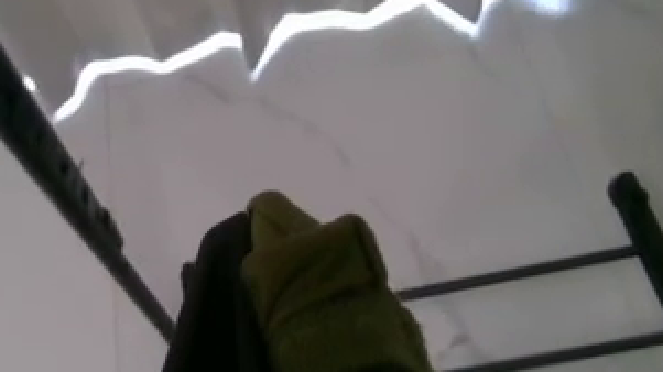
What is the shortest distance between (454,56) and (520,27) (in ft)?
0.45

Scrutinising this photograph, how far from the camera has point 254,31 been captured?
1421 mm

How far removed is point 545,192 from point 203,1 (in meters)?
0.71

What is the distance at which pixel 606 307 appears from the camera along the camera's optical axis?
3.894 ft

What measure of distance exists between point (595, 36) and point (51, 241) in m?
1.09

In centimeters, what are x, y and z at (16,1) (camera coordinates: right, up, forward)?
(-55.9, 33.3, 123.1)

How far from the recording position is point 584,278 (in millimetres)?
1213

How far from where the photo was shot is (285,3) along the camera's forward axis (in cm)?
144.8

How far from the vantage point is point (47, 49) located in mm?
1345

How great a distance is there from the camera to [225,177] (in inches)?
53.06

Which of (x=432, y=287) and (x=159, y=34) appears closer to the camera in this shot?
(x=432, y=287)

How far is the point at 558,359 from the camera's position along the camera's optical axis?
1.14m

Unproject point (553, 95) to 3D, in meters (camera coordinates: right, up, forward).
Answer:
(0.387, 0.157, 1.404)

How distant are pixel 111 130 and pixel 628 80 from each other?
3.155 ft

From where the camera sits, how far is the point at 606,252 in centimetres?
122.7

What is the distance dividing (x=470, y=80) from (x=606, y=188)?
0.31 m

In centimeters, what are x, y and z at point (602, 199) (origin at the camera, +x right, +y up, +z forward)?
(43.5, -2.6, 128.7)

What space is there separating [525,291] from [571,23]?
1.864 feet

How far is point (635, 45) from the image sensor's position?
4.771 ft

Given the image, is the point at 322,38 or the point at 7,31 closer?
the point at 7,31
